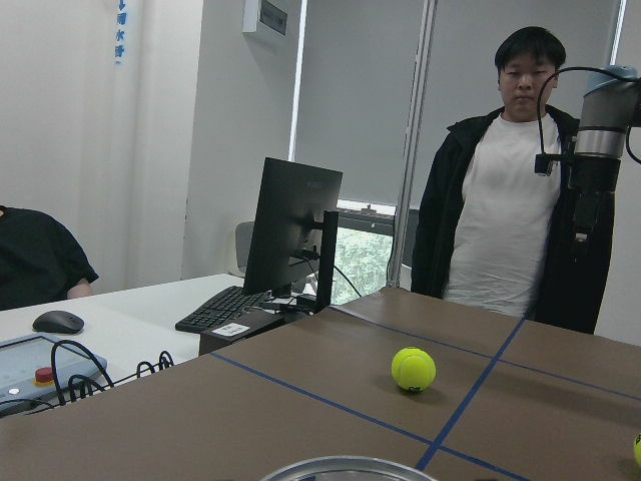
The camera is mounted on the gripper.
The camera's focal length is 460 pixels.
**Question:** Camera-to-spot at x=534, y=269 range?
**Answer:** 4.5 feet

**Question:** From where this photo was taken, how far away is the spot at x=40, y=244?
**Answer:** 5.0 feet

**Question:** Given the spot at x=180, y=270 and the spot at x=531, y=116, return the one farther from the camera.
**Answer:** the spot at x=180, y=270

**Question:** What depth would a depth sensor at the camera report for the spot at x=241, y=308?
**Answer:** 4.4 feet

**Question:** For this photo, is the spot at x=527, y=373 or the spot at x=198, y=137 closer to the camera?
**Answer:** the spot at x=527, y=373

**Question:** Length of the straight line joining the spot at x=531, y=116 and the spot at x=527, y=373?
**Answer:** 2.7 feet

**Question:** Distance of the spot at x=180, y=270 relative to the spot at x=198, y=137?
**Answer:** 2.2 feet

